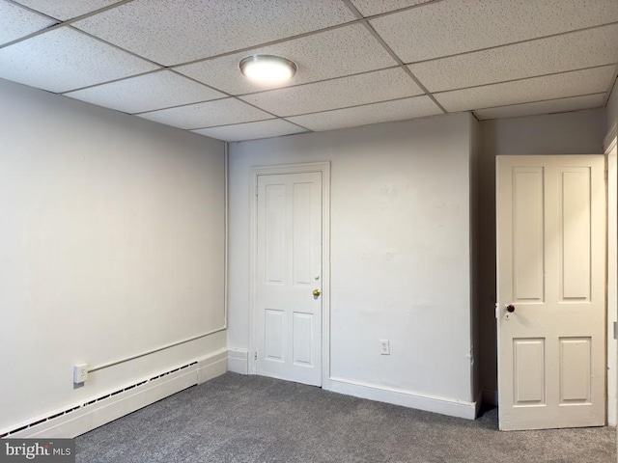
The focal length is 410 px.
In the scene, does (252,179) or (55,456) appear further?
(252,179)

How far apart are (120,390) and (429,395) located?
247 cm

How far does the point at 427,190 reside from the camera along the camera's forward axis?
11.1 ft

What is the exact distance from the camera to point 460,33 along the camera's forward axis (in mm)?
1878

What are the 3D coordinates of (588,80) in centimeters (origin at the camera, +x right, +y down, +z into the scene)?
(172, -93, 250)

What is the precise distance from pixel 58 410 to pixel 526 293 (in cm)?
343

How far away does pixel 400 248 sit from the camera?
3477mm

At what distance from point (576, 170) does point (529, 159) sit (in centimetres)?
34

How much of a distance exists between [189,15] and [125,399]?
284 centimetres

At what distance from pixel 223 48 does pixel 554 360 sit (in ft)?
10.1

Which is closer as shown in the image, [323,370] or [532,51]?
[532,51]

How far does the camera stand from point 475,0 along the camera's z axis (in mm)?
1612

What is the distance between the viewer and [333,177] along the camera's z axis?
3.79m

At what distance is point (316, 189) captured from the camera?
3879mm

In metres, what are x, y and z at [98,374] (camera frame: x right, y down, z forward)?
(-1.57, 1.07, 3.04)

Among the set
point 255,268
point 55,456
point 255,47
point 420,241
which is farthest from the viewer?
point 255,268

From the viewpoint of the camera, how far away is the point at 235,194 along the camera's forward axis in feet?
14.2

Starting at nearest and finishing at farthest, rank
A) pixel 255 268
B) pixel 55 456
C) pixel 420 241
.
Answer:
1. pixel 55 456
2. pixel 420 241
3. pixel 255 268

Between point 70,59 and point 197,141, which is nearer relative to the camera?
point 70,59

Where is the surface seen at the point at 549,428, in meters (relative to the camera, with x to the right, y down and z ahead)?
(1.78, 1.46, 3.00)

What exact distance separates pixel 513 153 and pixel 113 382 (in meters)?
3.71

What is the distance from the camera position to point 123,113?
3234 millimetres

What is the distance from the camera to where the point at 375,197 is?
3592 millimetres
